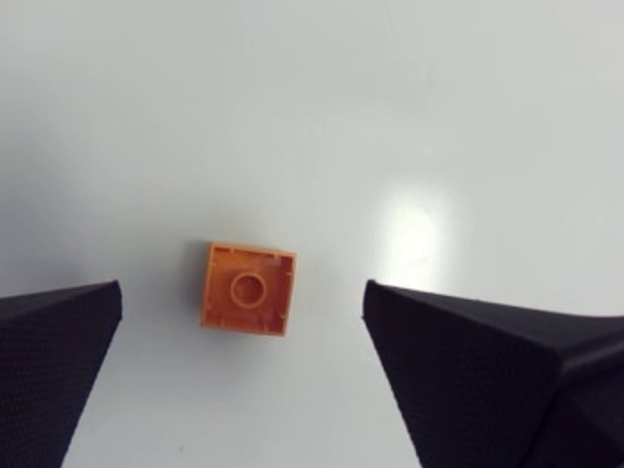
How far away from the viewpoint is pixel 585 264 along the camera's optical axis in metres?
0.206

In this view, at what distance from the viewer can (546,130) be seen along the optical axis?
0.653 ft

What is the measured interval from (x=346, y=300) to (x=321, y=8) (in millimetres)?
136

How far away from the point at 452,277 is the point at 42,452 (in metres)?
0.176

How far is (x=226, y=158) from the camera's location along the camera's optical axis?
0.167 m

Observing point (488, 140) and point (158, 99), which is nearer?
point (158, 99)

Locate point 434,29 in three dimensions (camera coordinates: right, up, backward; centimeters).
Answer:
(6.7, 10.2, -18.5)

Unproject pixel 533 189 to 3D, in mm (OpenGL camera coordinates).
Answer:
(121, 20, -197)

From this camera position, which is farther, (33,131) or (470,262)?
(470,262)

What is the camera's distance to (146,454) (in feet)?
0.530

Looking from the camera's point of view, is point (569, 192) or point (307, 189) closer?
point (307, 189)

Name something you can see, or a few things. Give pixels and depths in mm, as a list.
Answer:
- orange brick [244, 287]: 150 mm

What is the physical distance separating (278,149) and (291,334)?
80 mm

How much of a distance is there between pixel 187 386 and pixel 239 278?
0.060 metres

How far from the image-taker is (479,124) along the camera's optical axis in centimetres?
19.0

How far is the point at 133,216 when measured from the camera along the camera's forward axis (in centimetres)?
15.9

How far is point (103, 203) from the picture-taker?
0.514ft

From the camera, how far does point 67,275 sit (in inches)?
6.07
